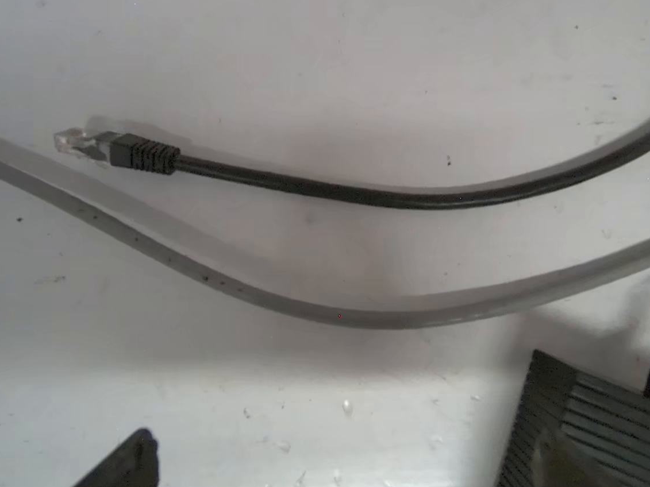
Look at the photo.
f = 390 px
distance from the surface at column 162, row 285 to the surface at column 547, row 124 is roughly 168 mm
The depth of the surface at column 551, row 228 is 151 mm.
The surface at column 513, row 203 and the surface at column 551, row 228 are 18 mm apart.
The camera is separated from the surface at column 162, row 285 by 159 mm.
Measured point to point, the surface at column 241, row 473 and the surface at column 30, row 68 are 178 mm apart.
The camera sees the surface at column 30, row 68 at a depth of 167 mm.
